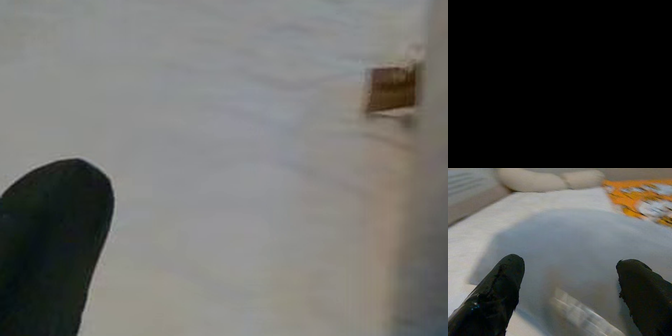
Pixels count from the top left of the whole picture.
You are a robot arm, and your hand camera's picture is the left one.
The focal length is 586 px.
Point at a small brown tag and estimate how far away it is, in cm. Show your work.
Pixel: (390, 87)
Edge pixels: (393, 65), (393, 114)
Size in pixels = 114 - 65 = 49 px
Physical size: about 3.5 cm
Distance from the camera = focal length * physical size / size in pixels = 586 * 3.5 / 49 = 41.9 cm
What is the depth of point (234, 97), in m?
0.473
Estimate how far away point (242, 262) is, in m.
0.329
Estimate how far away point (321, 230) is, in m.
0.342
